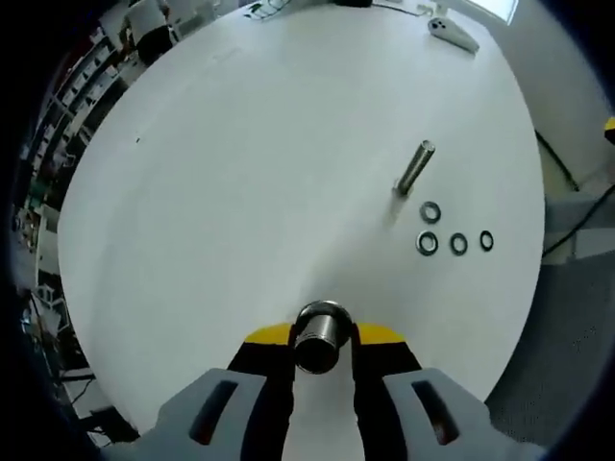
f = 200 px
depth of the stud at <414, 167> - 11.4 centimeters
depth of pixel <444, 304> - 13.1 centimeters
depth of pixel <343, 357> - 12.9 centimeters
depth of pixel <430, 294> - 13.4 centimeters
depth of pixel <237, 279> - 14.8 centimeters
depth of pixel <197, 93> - 21.6 centimeters
